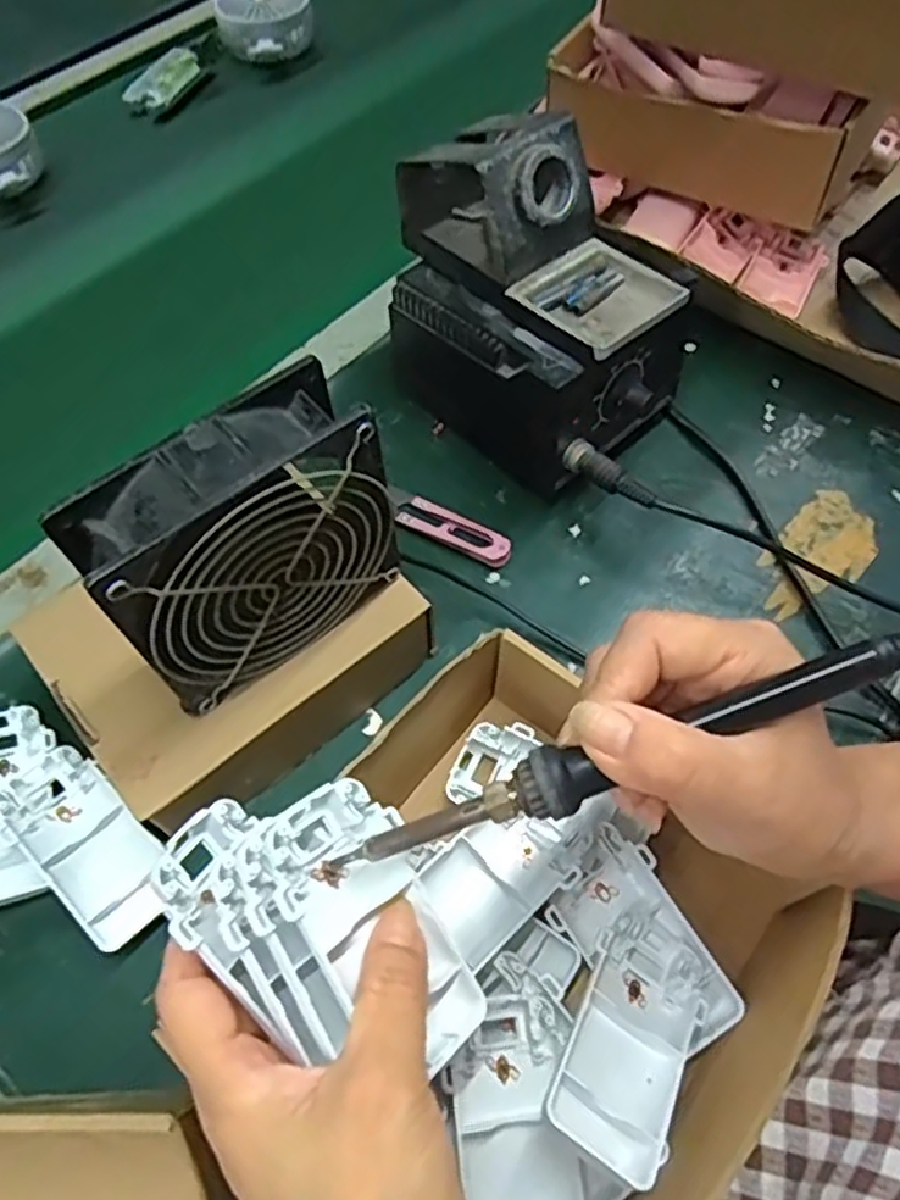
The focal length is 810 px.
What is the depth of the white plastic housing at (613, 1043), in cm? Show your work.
Opposite edges: (677, 951), (600, 1167)
Real span ≈ 9.0 cm
Apparent span = sqrt((677 - 600)^2 + (1167 - 951)^2) = 229 px
Depth = focal length * real span / apparent span = 810 * 9.0 / 229 = 31.8 cm
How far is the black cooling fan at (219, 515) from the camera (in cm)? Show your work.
Opposite edges: (95, 604), (375, 421)
Real span ≈ 14.0 cm
Apparent span = sqrt((375 - 95)^2 + (604 - 421)^2) = 334 px
Depth = focal length * real span / apparent span = 810 * 14.0 / 334 = 34.0 cm
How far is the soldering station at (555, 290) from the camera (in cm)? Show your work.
Opposite edges: (543, 112), (543, 496)
Real span ≈ 22.0 cm
Apparent span = 496 - 112 = 384 px
Depth = focal length * real span / apparent span = 810 * 22.0 / 384 = 46.4 cm
